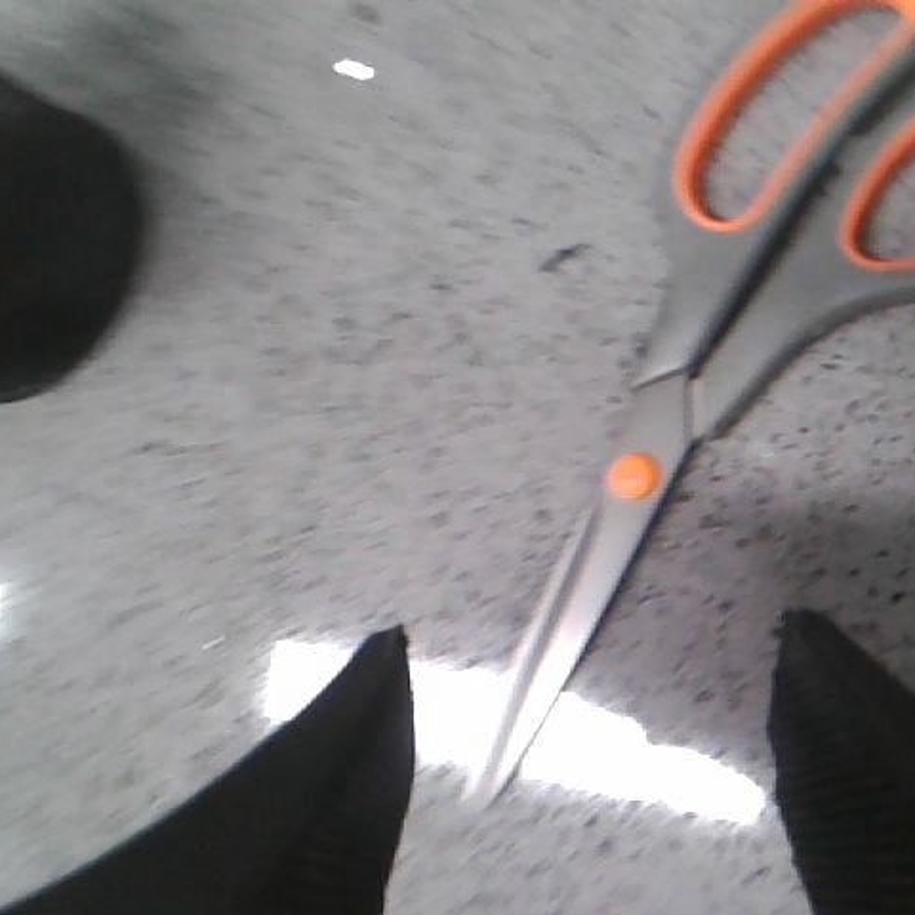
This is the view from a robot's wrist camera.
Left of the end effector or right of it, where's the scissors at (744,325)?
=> right
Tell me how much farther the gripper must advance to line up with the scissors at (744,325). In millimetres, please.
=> 93 mm
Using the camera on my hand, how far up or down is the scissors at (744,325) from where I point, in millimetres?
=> 24 mm up
